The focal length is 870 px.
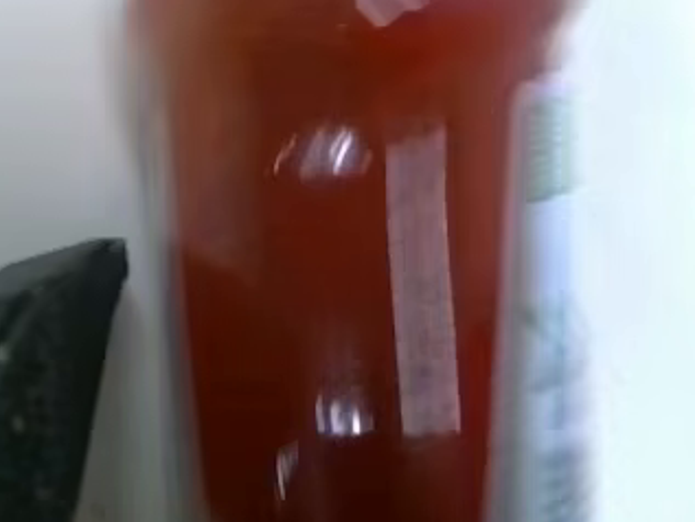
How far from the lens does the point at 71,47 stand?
99mm

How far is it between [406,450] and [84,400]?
1.26 inches

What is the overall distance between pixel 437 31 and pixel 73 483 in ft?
0.18

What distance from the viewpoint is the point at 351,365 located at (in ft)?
0.26

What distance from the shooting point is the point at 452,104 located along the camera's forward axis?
0.08 meters

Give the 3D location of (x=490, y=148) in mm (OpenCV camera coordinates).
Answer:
(14, -11, 82)

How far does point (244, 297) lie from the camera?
0.264 ft

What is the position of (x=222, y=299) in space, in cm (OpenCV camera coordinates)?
(-1.2, 0.3, 8.2)

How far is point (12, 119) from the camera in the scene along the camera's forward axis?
0.10 m

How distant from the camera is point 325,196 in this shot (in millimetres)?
75

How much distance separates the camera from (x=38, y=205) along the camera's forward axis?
0.10 m

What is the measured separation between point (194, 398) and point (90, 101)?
39 mm

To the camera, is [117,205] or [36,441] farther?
[117,205]

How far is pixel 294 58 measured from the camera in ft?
0.24

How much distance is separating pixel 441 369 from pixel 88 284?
0.116ft

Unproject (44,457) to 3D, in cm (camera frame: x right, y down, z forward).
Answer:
(-2.6, 1.7, 7.7)

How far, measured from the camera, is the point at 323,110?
74 millimetres

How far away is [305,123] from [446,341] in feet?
0.08

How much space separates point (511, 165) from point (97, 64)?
0.164 feet
